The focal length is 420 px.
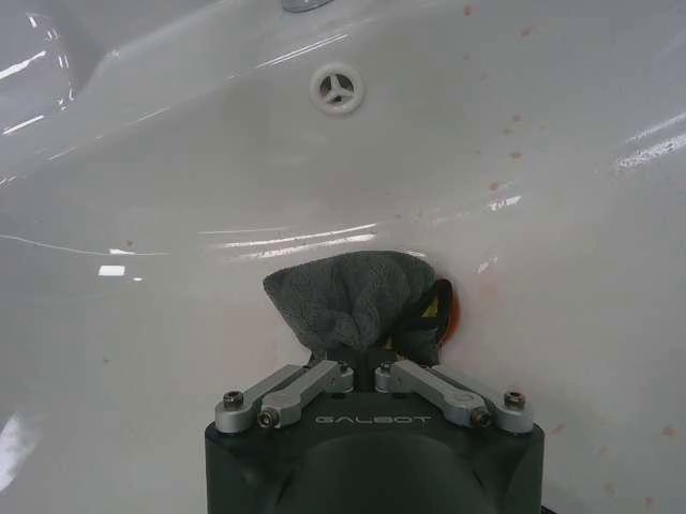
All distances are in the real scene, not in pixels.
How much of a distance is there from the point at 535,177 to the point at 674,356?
10.7 centimetres

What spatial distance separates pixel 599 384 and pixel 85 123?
0.329m

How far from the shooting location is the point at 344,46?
0.681 feet

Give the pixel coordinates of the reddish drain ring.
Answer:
[456,317]

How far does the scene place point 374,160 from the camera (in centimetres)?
24.8

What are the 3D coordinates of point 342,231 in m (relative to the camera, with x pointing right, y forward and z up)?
(0.003, 0.272, 0.018)

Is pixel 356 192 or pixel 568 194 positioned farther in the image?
pixel 356 192

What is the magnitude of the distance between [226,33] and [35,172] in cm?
14.8

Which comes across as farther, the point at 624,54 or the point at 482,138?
the point at 482,138

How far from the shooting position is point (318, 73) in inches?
8.42

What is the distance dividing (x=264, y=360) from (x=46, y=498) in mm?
170

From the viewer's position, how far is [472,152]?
237 millimetres

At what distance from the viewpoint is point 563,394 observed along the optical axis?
207 mm

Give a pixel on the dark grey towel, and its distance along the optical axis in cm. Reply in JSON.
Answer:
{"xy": [343, 293], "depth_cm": 20.5}

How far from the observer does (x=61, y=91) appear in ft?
0.924

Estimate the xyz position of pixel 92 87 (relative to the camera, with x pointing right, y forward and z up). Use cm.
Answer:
(-16.6, 28.1, 11.7)

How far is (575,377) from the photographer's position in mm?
204

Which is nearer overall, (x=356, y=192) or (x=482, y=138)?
(x=482, y=138)

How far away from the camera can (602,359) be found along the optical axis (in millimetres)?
201
